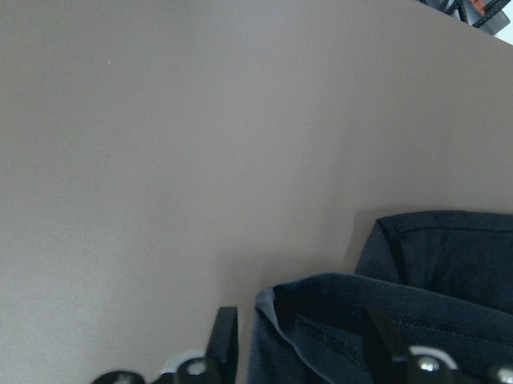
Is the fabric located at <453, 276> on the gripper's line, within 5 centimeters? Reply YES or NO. NO.
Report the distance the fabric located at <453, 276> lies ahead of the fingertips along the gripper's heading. 9.1 centimeters.
